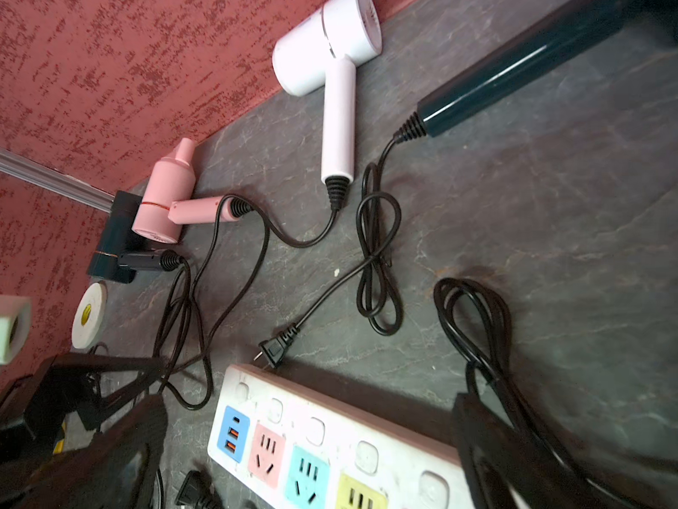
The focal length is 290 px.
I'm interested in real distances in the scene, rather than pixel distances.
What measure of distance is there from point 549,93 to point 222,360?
1.260ft

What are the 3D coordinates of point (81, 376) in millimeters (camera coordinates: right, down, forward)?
(-213, 94, 217)

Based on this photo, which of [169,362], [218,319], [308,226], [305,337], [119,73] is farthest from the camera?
[119,73]

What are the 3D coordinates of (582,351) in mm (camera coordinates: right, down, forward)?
(139, 52, 184)

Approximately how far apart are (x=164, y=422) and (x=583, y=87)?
12.25 inches

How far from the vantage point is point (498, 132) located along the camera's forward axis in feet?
0.798

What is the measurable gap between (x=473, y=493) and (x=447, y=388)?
127 mm

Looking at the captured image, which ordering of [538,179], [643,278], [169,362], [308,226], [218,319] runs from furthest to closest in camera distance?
[169,362] → [218,319] → [308,226] → [538,179] → [643,278]

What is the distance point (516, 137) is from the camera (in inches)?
9.26

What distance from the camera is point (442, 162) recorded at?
260mm

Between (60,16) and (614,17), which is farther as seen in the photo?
(60,16)

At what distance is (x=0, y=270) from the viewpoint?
522 mm

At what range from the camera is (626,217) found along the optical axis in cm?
19.2

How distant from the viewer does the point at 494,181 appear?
0.234 metres

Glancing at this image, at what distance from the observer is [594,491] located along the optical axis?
0.165 m

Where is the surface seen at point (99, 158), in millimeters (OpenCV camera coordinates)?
(-528, -197, 576)

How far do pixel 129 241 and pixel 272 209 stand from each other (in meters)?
0.321

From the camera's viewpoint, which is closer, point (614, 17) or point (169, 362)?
point (614, 17)

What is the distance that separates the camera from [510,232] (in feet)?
0.720

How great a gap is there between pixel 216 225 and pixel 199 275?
0.231 feet

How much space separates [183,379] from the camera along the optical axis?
13.80 inches

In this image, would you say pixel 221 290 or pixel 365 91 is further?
pixel 221 290

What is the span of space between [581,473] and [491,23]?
0.319m
